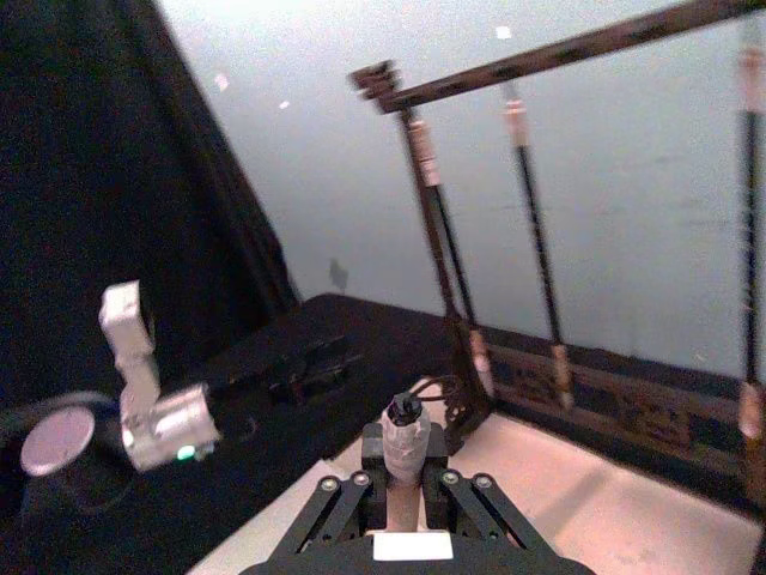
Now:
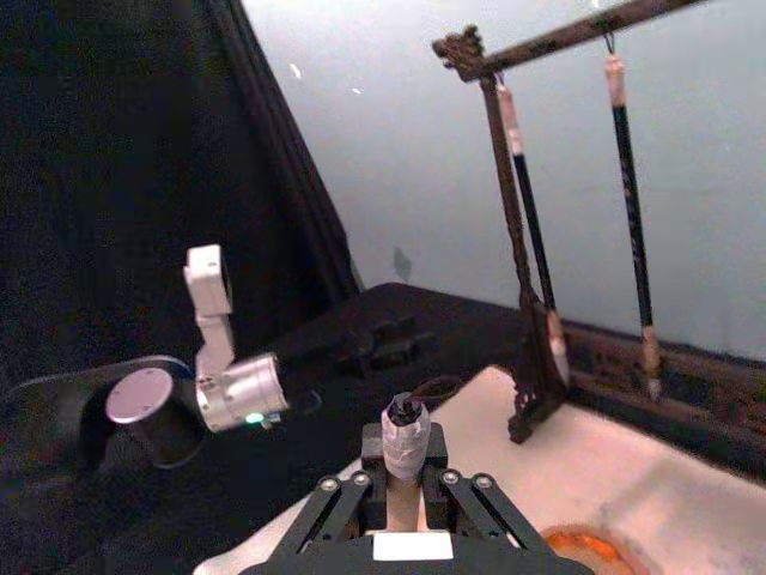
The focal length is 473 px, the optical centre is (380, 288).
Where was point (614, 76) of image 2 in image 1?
[514, 119]
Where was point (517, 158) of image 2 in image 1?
[433, 189]
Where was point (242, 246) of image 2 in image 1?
[172, 262]
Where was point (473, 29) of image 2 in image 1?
[388, 65]
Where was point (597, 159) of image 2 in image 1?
[514, 180]
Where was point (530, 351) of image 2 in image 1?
[457, 368]
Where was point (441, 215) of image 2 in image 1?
[372, 228]
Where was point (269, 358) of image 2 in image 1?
[199, 390]
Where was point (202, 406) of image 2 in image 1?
[129, 445]
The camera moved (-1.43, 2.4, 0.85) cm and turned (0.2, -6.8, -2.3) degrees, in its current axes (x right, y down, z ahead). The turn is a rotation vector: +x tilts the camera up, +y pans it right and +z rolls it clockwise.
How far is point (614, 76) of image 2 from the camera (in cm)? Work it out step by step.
Same point in image 1: (514, 119)
Lens distortion: small
Corrected for the turn = (514, 119) rotated by (-0.2, 6.8, 2.3) degrees = (584, 121)
Shift in y = 121 - 76 = 45 px
Pixels from centre = 121 - 288 = -167 px
Depth = (focal length * move down - pixels from centre * move ahead) / shift = (473 * 2.4 - (-167) * 0.85) / 45 = (1135.2 - (-141.95)) / 45 = 1277.15 / 45 = 28.4 cm
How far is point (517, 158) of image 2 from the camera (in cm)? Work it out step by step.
Same point in image 1: (433, 189)
Lens distortion: small
Corrected for the turn = (433, 189) rotated by (-0.2, 6.8, 2.3) degrees = (495, 192)
Shift in y = 192 - 158 = 34 px
Pixels from centre = 192 - 288 = -96 px
Depth = (focal length * move down - pixels from centre * move ahead) / shift = (473 * 2.4 - (-96) * 0.85) / 34 = (1135.2 - (-81.6)) / 34 = 1216.8 / 34 = 35.8 cm
